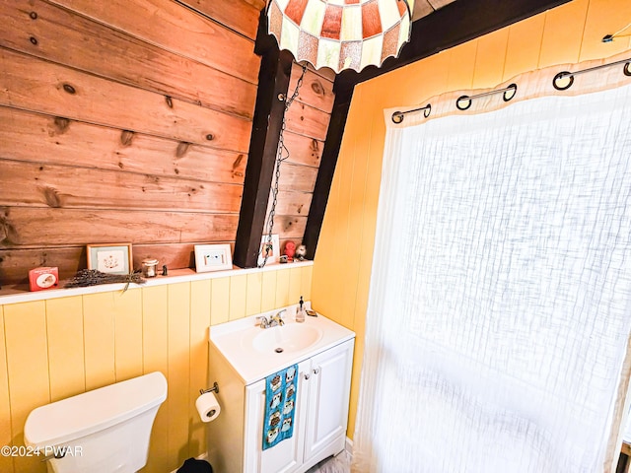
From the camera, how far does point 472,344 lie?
3.93ft

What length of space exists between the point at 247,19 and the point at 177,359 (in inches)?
70.6

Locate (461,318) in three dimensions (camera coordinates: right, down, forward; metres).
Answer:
(0.67, 0.38, 1.22)

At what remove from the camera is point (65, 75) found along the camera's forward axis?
0.97m

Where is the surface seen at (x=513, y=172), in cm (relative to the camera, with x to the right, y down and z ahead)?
(78, -25, 106)

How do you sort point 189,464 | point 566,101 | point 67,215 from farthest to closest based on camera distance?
point 189,464
point 67,215
point 566,101

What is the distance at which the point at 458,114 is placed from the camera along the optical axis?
1.18 m

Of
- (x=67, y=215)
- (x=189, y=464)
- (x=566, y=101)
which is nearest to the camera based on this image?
(x=566, y=101)

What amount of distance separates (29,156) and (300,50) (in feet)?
3.62

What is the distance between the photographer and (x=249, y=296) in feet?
5.92

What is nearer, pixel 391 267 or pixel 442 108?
pixel 442 108

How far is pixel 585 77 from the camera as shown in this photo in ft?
2.88

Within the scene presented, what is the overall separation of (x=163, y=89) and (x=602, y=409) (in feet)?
6.74

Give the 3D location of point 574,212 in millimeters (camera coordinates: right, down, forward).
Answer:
(914, -85, 940)

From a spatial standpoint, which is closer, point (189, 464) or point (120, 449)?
point (120, 449)

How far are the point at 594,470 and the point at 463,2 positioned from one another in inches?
70.7

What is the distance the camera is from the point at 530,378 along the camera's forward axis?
1.06m

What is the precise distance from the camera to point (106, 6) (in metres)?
0.95

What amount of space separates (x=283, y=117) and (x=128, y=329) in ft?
4.45

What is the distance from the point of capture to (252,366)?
4.55 feet

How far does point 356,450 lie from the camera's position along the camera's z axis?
1.66 m

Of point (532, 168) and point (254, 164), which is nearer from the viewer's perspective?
point (532, 168)

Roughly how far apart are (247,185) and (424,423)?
161 cm
